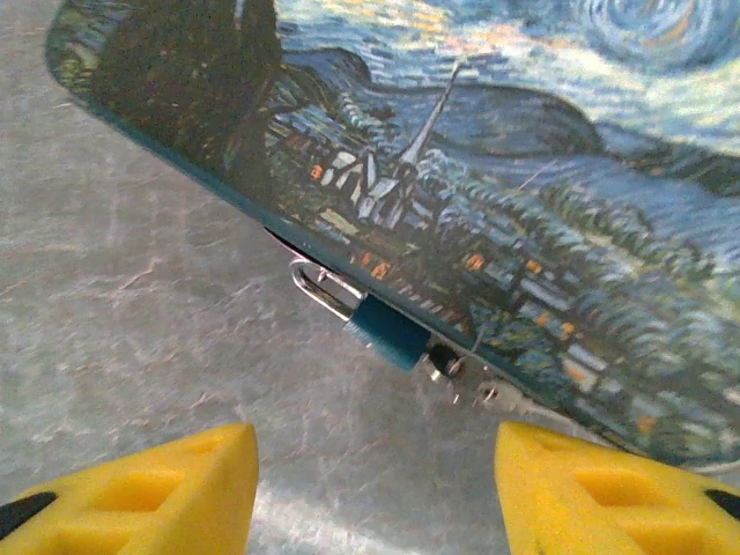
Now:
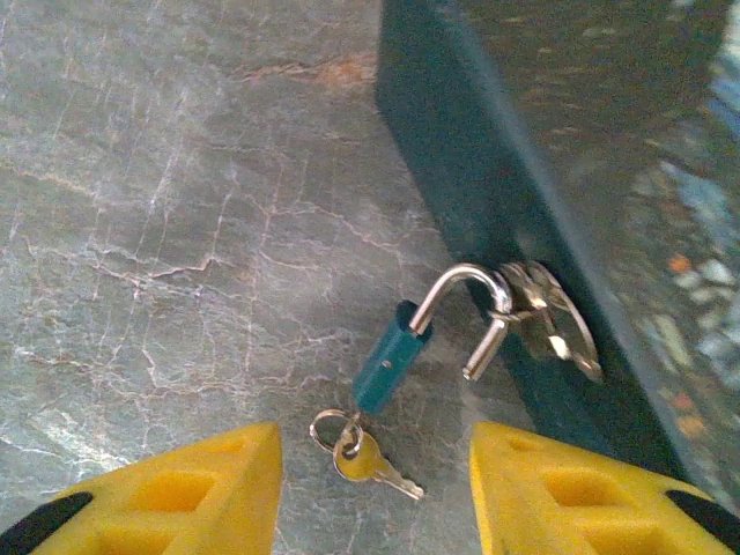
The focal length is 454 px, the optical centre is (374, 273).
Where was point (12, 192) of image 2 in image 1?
[32, 265]
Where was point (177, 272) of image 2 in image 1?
[136, 279]
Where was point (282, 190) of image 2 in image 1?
[186, 194]
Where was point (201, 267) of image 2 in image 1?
[150, 269]
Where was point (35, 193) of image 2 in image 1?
[44, 260]
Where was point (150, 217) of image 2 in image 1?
[111, 248]
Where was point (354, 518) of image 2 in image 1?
[300, 420]
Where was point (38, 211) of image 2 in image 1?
[48, 271]
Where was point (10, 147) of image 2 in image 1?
[24, 237]
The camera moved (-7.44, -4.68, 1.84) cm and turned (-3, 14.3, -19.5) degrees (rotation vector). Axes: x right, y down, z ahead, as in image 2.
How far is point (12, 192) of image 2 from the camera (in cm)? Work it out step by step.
Match in image 1: (32, 265)
Lens distortion: small
Without the rotation = (32, 265) rotated by (3, -14.3, 19.5) degrees = (-159, 67)
Parallax in x = -159 − 12 = -171 px
Pixels from centre = -159 − 374 = -533 px
Depth = (focal length × move right − pixels from centre × move ahead) ÷ parallax = (454 × (-7.44) − (-533) × 1.84) ÷ (-171) = (-3377.76 − (-980.72)) ÷ (-171) = -2397.04 ÷ (-171) = 14.0 cm
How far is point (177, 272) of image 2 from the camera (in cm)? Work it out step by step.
Match in image 1: (136, 279)
Lens distortion: small
Without the rotation = (136, 279) rotated by (3, -14.3, 19.5) degrees = (-15, 137)
Parallax in x = -15 − 177 = -192 px
Pixels from centre = -15 − 374 = -389 px
Depth = (focal length × move right − pixels from centre × move ahead) ÷ parallax = (454 × (-7.44) − (-389) × 1.84) ÷ (-192) = (-3377.76 − (-715.76)) ÷ (-192) = -2662 ÷ (-192) = 13.9 cm
